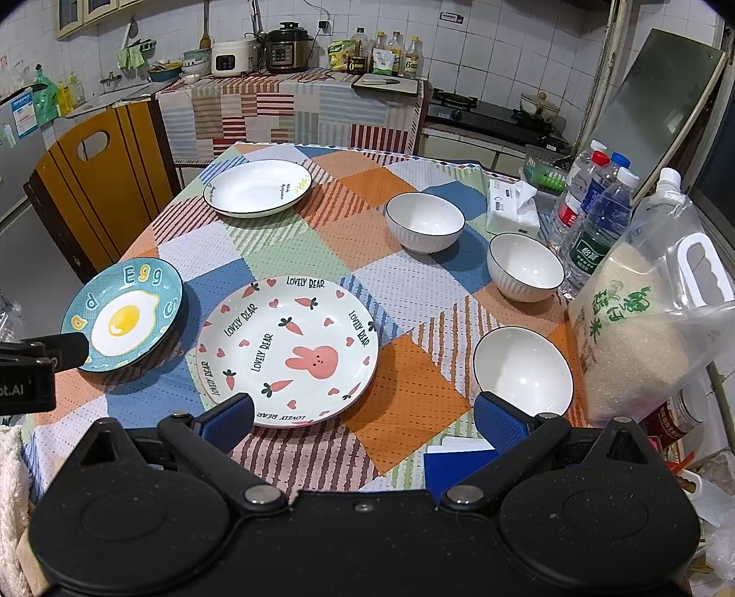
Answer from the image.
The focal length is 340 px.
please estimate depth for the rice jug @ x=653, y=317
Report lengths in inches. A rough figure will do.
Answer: about 10 inches
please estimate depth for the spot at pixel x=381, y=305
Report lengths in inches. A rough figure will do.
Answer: about 17 inches
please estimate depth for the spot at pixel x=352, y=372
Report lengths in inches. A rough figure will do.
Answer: about 14 inches
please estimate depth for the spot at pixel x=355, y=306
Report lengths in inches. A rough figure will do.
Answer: about 16 inches
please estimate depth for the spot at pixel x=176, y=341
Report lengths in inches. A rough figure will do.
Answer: about 15 inches
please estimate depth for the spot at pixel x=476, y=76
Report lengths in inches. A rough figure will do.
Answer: about 55 inches
